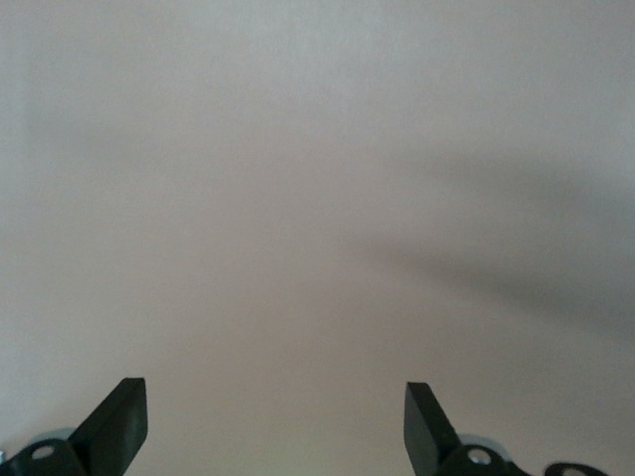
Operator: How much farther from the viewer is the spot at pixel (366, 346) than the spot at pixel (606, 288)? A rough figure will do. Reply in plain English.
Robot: 90 mm more distance.
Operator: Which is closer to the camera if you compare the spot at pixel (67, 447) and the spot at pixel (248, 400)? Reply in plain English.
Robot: It looks like the spot at pixel (67, 447) is nearer.
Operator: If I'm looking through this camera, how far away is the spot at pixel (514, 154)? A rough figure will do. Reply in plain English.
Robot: 411 mm from the camera.
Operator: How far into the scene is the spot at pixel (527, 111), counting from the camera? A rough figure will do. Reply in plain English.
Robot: Roughly 397 mm.
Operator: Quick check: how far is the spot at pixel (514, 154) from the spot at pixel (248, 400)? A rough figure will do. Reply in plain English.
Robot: Best guess: 444 mm.
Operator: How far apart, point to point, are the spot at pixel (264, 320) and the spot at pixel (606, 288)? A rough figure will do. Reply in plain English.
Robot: My estimate is 366 mm.
